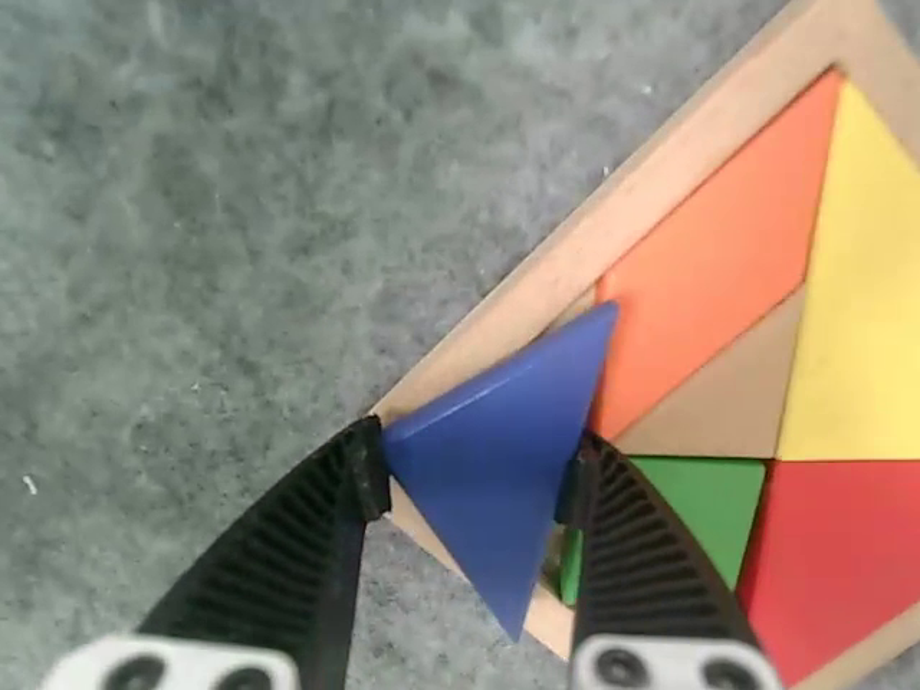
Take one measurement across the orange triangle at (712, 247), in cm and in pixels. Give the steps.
Real span ≈ 2.5 cm
Opposite edges: (676, 208), (768, 309)
Apparent span = √((768 − 676)² + (309 − 208)²) = 137 px
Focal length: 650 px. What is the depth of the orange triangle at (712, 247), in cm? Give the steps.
Distance = focal length × real span ÷ apparent span = 650 × 2.5 ÷ 137 = 11.9 cm
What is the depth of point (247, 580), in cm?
8.7
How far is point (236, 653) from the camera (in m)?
0.073
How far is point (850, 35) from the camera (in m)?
0.101
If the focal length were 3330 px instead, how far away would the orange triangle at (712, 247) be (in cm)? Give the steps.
Distance = focal length × real span ÷ apparent span = 3330 × 2.5 ÷ 137 = 60.8 cm
